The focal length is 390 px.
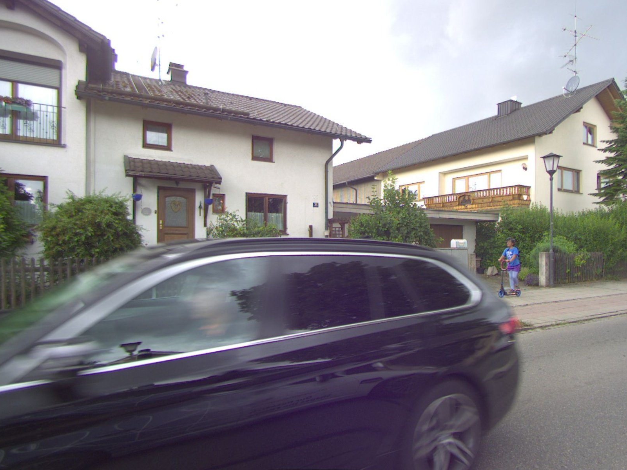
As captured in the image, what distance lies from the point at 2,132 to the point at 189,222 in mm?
4810

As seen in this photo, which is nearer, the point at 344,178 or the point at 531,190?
the point at 531,190

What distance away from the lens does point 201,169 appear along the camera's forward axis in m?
11.0

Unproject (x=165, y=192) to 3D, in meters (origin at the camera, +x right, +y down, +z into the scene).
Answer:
(-4.32, -1.20, 11.27)

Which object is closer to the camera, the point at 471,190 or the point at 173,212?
the point at 173,212

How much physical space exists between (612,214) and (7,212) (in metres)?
22.8

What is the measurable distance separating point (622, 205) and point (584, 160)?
426 cm

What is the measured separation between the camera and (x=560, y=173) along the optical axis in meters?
22.4

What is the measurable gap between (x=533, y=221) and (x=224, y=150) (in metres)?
13.5

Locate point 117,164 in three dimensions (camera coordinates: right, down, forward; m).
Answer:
(-5.32, -1.84, 10.52)

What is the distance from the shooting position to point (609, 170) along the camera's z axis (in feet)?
68.1

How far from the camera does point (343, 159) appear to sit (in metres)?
44.6

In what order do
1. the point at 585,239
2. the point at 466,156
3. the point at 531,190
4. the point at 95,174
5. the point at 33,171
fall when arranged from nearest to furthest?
the point at 33,171 < the point at 95,174 < the point at 585,239 < the point at 531,190 < the point at 466,156

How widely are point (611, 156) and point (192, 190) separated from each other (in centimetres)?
2052

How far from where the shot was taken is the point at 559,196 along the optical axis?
21441mm

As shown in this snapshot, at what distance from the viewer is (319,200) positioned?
44.5ft

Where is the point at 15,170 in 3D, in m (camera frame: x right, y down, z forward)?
(-7.06, -1.45, 9.16)

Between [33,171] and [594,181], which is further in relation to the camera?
[594,181]

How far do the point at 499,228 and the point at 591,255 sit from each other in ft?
15.0

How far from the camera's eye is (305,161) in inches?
524

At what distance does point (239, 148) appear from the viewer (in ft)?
39.9

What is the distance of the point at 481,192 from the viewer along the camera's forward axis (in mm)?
23543

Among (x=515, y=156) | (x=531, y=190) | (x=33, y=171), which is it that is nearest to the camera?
(x=33, y=171)
